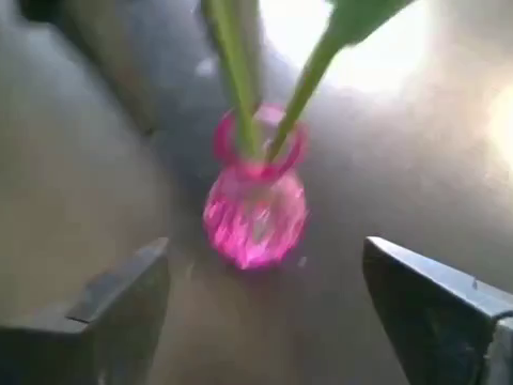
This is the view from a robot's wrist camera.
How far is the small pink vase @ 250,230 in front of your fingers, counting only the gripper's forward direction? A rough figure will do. 6 centimeters
